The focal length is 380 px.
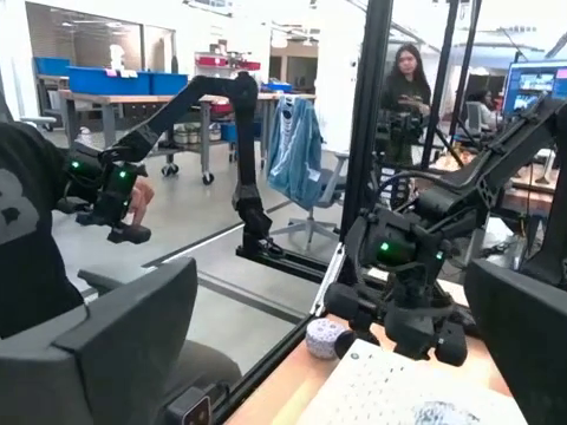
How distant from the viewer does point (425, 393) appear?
1.084 ft

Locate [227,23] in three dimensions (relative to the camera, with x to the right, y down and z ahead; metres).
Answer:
(-0.763, -2.596, 5.244)

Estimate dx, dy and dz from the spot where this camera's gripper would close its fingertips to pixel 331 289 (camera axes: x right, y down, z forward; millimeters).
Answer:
(48, 83, 391)

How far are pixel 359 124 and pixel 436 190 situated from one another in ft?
0.820

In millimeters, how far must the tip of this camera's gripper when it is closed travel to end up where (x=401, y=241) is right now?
372

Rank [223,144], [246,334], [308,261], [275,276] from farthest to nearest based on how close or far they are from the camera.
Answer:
[223,144] > [275,276] > [246,334] > [308,261]

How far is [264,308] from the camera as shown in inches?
85.95

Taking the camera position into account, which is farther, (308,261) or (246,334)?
(246,334)

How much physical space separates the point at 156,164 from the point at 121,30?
1810mm

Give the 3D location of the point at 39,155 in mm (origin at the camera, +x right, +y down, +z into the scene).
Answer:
(-410, -97, 658)

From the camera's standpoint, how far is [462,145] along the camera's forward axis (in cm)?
254.7

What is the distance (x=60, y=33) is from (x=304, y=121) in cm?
394.2

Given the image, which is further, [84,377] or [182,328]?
[182,328]

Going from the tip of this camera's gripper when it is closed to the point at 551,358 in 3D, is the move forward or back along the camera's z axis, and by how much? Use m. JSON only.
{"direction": "back", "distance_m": 0.035}

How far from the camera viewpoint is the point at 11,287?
0.611 m

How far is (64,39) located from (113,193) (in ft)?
16.940

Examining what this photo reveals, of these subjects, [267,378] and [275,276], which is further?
[275,276]

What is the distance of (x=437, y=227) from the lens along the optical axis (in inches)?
18.23

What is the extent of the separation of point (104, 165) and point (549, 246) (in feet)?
2.469

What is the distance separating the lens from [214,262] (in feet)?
8.736

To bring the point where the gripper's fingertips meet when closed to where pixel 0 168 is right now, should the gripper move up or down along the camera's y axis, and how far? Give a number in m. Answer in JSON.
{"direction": "up", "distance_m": 0.085}

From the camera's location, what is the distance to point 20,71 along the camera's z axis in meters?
4.588

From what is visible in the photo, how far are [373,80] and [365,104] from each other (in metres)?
0.042

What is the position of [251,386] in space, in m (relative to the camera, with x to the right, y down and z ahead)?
(-0.045, 0.244, 0.540)

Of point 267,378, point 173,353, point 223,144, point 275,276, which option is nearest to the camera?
point 173,353

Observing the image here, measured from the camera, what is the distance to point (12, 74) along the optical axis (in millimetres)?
4550

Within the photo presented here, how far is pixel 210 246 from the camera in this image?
2908 mm
